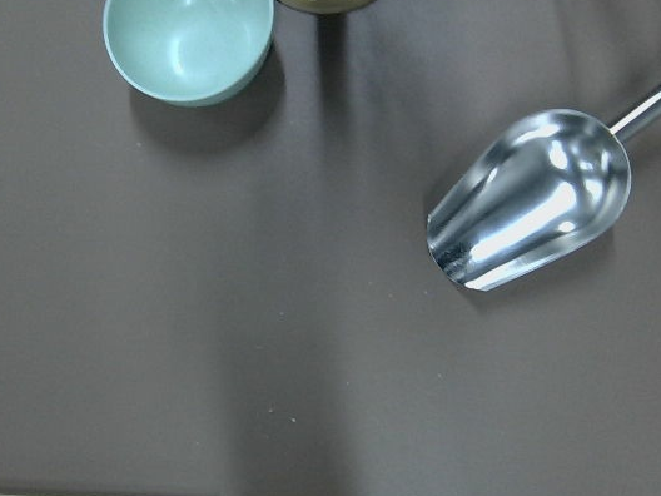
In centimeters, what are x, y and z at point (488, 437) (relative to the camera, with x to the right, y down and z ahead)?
(11.8, 14.2, 43.4)

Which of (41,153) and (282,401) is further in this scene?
(41,153)

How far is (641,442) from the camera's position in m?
0.424

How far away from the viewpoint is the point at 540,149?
0.431m

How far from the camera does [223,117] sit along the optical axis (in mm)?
489

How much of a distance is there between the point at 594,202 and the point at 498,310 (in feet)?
0.338

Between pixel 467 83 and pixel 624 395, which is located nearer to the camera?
pixel 624 395

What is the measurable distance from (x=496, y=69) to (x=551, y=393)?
256mm

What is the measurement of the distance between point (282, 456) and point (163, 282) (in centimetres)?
17.0

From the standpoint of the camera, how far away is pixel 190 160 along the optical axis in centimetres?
48.6

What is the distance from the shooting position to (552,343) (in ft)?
1.442

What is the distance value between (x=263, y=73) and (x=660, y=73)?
12.35 inches

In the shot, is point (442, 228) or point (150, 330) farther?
point (150, 330)

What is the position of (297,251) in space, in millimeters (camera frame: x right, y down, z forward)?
(-27, 3, 467)

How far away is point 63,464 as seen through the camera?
1.510 feet

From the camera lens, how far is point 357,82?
482 millimetres

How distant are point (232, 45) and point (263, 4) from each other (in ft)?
0.157

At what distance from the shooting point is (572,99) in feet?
1.522

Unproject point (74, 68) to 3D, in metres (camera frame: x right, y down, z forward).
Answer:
(-0.227, -0.159, 0.508)

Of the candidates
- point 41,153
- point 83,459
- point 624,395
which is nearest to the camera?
point 624,395

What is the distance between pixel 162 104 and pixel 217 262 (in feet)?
0.481

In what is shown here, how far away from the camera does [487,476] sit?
431mm

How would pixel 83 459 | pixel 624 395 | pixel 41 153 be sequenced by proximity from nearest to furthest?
pixel 624 395, pixel 83 459, pixel 41 153
